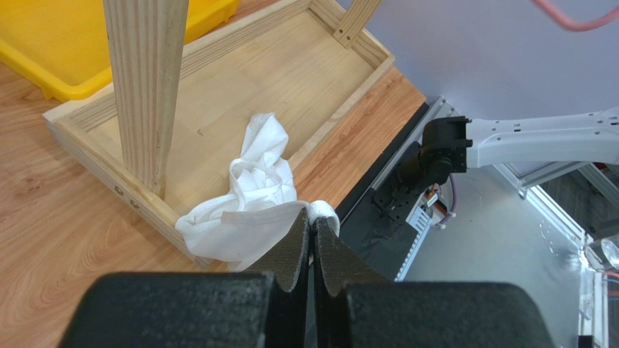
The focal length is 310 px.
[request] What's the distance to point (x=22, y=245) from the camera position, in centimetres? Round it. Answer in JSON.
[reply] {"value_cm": 32}
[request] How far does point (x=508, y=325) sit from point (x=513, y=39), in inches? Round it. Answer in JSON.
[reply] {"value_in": 30}
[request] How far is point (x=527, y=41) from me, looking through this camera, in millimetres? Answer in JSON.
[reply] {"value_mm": 615}
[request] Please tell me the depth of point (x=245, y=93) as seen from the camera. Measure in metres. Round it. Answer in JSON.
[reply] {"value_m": 0.52}
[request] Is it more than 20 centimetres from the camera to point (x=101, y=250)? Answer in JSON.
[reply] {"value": true}
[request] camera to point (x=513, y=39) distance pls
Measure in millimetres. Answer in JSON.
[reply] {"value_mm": 625}
